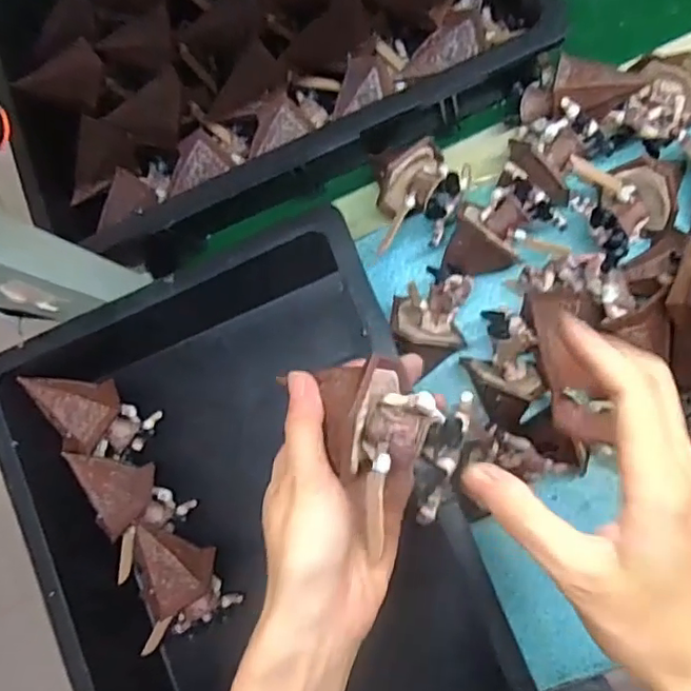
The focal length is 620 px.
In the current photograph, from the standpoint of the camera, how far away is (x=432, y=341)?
1.528ft

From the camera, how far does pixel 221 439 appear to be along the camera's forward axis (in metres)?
0.54

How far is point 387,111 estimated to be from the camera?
499mm

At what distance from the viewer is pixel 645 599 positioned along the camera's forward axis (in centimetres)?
21.4

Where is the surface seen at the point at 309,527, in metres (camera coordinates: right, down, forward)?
(-0.014, 0.082, 0.271)

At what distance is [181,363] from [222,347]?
0.04 m

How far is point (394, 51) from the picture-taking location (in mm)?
547

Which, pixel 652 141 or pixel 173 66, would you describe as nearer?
pixel 652 141

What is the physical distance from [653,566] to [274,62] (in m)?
0.49

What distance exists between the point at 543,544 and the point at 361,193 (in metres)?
0.39

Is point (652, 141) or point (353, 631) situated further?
point (652, 141)

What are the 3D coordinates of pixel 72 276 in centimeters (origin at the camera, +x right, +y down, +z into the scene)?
(-18.7, -4.5, 45.2)

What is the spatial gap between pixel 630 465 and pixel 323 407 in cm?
14.2

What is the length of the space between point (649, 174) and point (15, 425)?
50.8 centimetres

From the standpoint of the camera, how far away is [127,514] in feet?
1.59

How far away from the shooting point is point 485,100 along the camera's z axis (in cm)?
55.4

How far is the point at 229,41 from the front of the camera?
57.3 cm

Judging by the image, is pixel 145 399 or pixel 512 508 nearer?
pixel 512 508

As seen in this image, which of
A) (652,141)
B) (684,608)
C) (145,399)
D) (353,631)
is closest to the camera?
(684,608)

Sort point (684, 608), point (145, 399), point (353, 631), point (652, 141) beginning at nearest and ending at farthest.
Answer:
point (684, 608), point (353, 631), point (652, 141), point (145, 399)

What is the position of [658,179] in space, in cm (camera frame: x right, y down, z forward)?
(22.9, -11.7, 44.2)

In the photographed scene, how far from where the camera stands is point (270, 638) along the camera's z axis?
0.26 meters

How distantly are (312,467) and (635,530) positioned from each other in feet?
0.46
